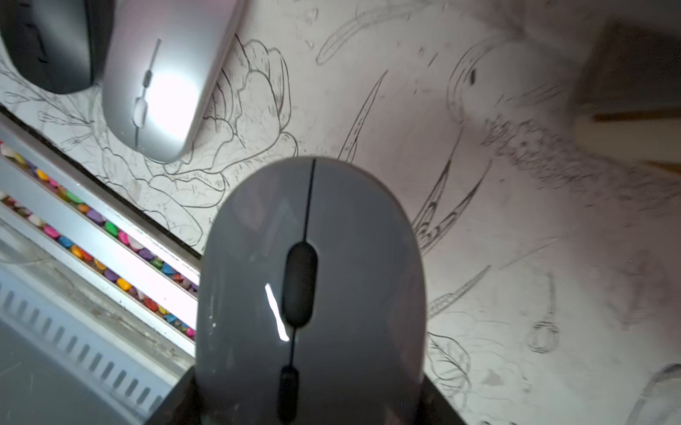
**Question:** Is the point at column 70, row 143 more distant from the camera than 14 centimetres? Answer in JSON.
**Answer:** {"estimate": true}

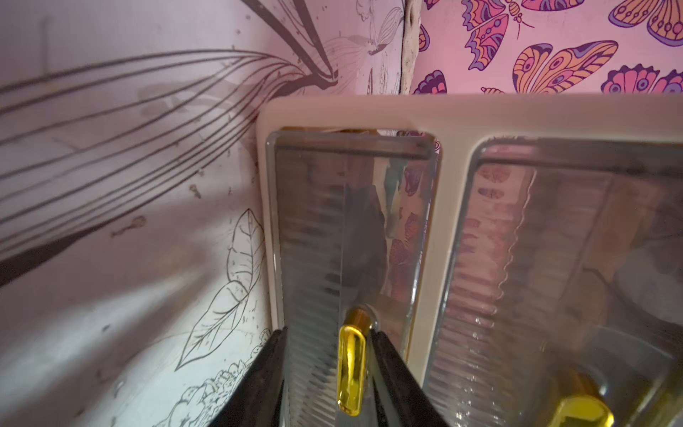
**Question:** Is the point at column 274, row 22 more distant from the camera than 20 centimetres? Answer in JSON.
**Answer:** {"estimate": false}

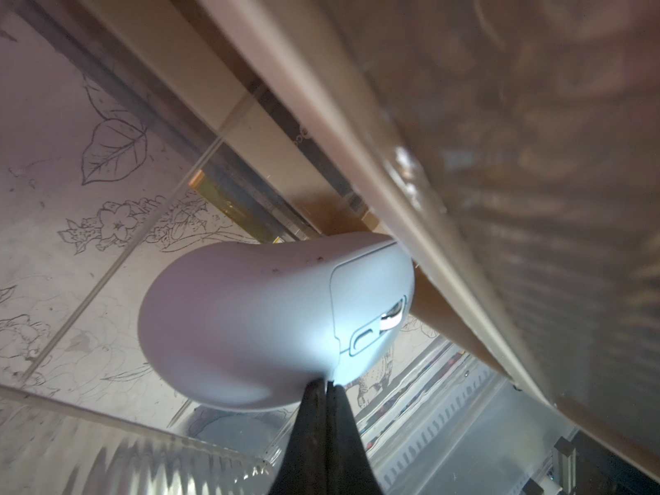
**Question:** Is the point at column 418, row 424 more distant from the camera than 19 centimetres? Answer in JSON.
**Answer:** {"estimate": true}

